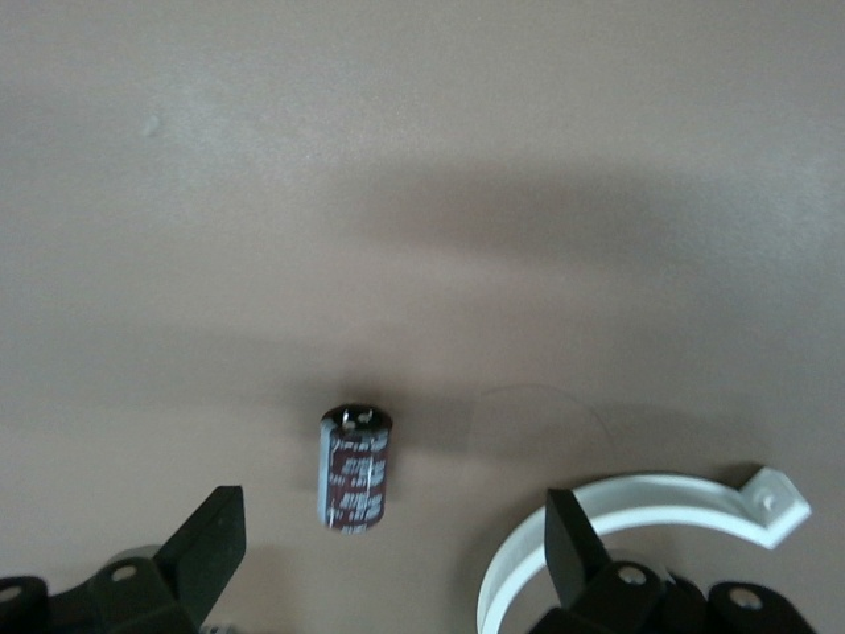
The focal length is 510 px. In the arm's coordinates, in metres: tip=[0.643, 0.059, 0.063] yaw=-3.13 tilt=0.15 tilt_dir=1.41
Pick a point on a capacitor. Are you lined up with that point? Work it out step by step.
Capacitor: at (353, 429)
Spot straight below the gripper: (407, 424)
Offset right in the image ≈ -0.020 m
Offset up in the image ≈ 0.008 m
Image right, in the arm's axes = (cos(yaw), sin(yaw)) = (cos(-3.13), sin(-3.13)) = (-1.000, -0.012)
Image up, in the arm's axes = (-sin(yaw), cos(yaw)) = (0.012, -1.000)
Move = offset right * image right + offset up * image up = -0.020 * (-1.000, -0.012) + 0.008 * (0.012, -1.000) = (0.020, -0.008) m
New position = tip + move = (0.643, 0.059) + (0.020, -0.008) = (0.663, 0.051) m
Distance to move = sqrt(0.020^2 + (-0.008)^2) = 0.022 m
Lined up (within 0.02 m)? 0.022 >= 0.02, so no
